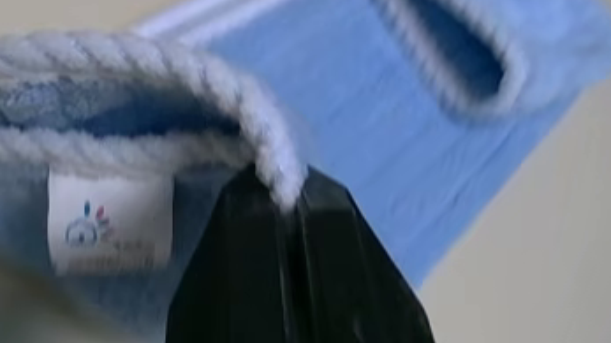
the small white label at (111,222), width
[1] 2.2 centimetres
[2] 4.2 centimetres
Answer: [1]
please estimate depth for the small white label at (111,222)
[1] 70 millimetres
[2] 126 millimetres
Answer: [2]
